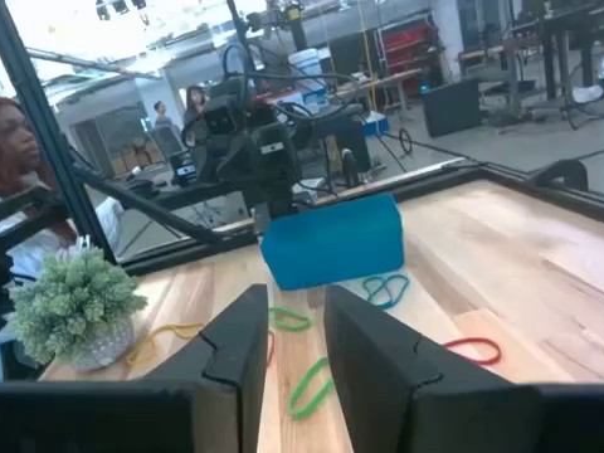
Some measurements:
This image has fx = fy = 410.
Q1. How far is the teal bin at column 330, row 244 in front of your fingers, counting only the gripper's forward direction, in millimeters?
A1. Approx. 376 mm.

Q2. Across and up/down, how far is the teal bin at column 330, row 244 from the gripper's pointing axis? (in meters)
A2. It's 0.077 m to the right and 0.142 m down.

